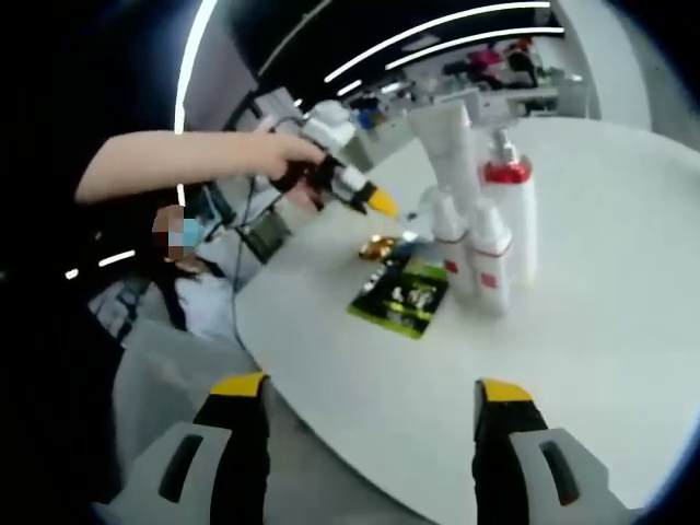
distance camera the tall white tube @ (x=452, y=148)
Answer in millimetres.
I'd say 160 mm.
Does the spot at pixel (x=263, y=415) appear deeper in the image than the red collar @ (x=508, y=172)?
no
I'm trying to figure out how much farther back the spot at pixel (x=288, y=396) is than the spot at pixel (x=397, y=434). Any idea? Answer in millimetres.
82 mm.
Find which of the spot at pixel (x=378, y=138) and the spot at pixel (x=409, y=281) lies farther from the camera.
Looks like the spot at pixel (x=378, y=138).
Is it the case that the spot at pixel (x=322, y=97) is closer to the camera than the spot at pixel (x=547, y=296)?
no
